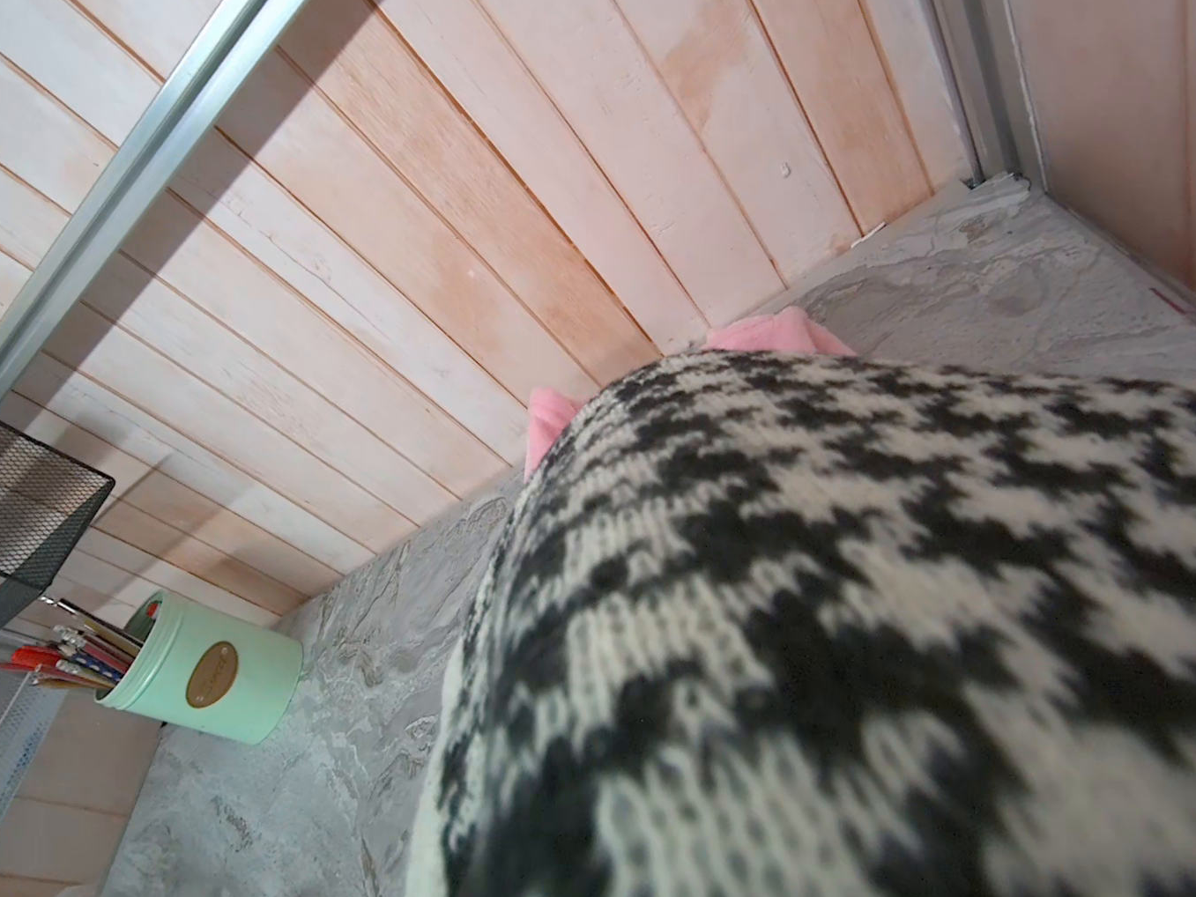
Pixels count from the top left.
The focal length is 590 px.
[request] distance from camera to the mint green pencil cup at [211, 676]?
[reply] About 57.9 centimeters.
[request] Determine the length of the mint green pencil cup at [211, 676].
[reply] About 14.6 centimeters.
